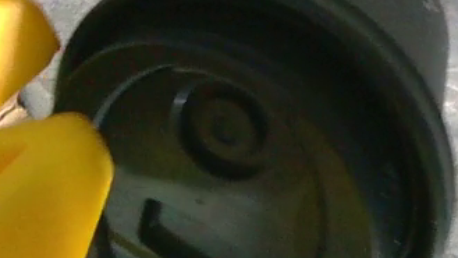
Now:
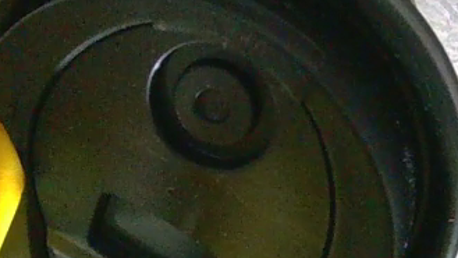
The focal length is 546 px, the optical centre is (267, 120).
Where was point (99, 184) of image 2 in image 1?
[144, 192]
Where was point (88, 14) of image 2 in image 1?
[126, 68]
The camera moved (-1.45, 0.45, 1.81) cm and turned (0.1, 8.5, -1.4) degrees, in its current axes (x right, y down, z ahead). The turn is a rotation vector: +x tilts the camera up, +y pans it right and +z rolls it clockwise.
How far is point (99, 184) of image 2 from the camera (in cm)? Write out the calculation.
Same point in image 1: (144, 192)
Lens distortion: small
Corrected for the turn = (144, 192) rotated by (-0.1, -8.5, 1.4) degrees = (53, 192)
Parallax in x = 53 - 99 = -46 px
Pixels from centre = 53 - 267 = -214 px
Depth = (focal length * move right - pixels from centre * move ahead) / parallax = (546 * (-1.45) - (-214) * 1.81) / (-46) = (-791.7 - (-387.34)) / (-46) = -404.36 / (-46) = 8.8 cm
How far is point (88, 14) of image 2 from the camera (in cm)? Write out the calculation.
Same point in image 1: (126, 68)
Lens distortion: small
Corrected for the turn = (126, 68) rotated by (-0.1, -8.5, 1.4) degrees = (37, 62)
Parallax in x = 37 - 88 = -51 px
Pixels from centre = 37 - 267 = -230 px
Depth = (focal length * move right - pixels from centre * move ahead) / parallax = (546 * (-1.45) - (-230) * 1.81) / (-51) = (-791.7 - (-416.3)) / (-51) = -375.4 / (-51) = 7.4 cm
